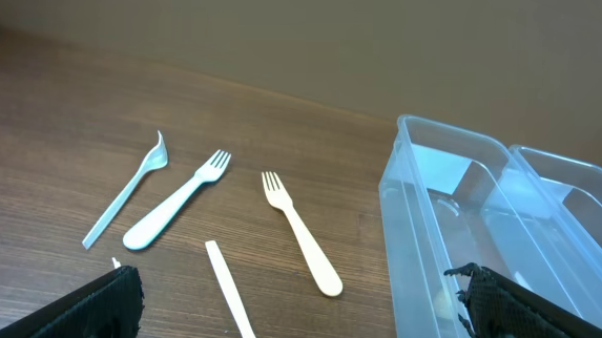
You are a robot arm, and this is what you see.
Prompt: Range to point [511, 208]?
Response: 14.8 inches

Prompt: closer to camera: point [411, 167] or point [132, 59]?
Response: point [411, 167]

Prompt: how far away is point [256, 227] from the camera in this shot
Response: 13.4 inches

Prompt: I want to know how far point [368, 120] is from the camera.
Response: 23.8 inches

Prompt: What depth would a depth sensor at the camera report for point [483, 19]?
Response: 20.4 inches

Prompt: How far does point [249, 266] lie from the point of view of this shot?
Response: 11.9 inches

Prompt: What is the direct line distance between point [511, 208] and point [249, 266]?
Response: 11.5 inches

